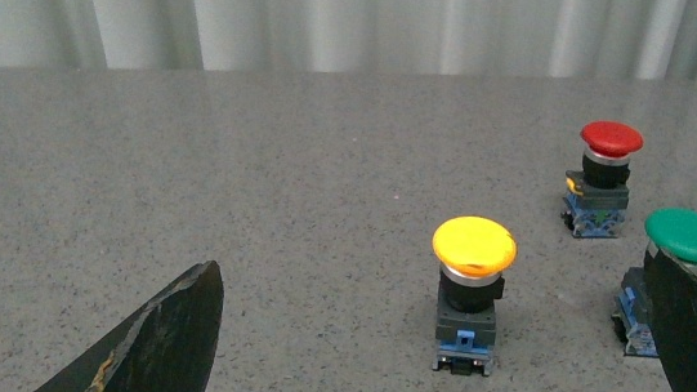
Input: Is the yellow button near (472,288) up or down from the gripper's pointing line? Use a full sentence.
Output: For pointing at the yellow button near (472,288), the required vertical shift in the gripper's frame is down.
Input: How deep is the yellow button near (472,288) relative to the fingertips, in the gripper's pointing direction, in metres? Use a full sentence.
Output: Counting only the direction the gripper points, the yellow button near (472,288) is ahead of the jaw tips by 0.099 m.
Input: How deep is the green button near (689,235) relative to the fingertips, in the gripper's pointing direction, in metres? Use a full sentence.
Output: Counting only the direction the gripper points, the green button near (689,235) is ahead of the jaw tips by 0.117 m.
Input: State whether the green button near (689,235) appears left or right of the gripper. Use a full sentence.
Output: In this image, the green button near (689,235) sits on the gripper's right.
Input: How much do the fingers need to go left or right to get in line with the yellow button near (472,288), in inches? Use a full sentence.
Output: The sideways correction needed to align the end effector with the yellow button near (472,288) is 1.3 in right.
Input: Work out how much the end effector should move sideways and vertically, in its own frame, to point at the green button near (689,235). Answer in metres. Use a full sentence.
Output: To center the green button near (689,235) on the tool axis, the gripper moves 0.141 m right and 0.086 m down.
